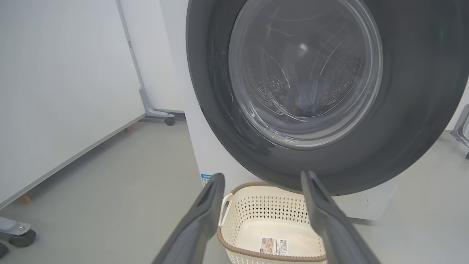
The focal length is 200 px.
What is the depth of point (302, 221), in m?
0.634
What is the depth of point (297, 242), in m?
0.603
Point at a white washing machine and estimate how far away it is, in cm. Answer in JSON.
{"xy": [321, 82], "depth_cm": 50.2}
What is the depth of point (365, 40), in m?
0.380
